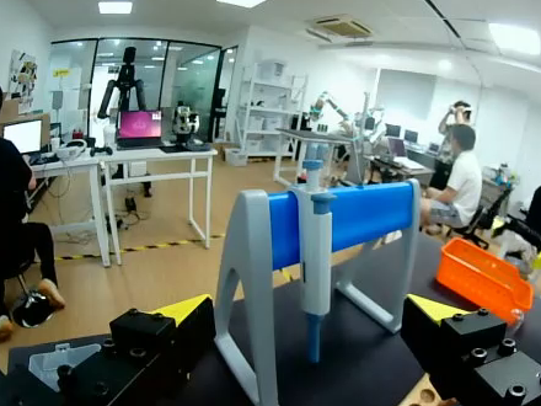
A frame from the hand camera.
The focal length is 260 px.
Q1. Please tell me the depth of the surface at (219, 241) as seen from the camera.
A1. 206.8 cm

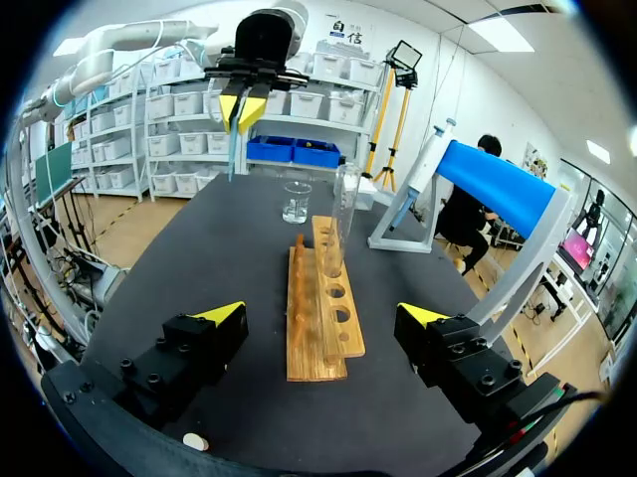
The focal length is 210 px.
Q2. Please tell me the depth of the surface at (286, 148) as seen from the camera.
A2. 170.8 cm

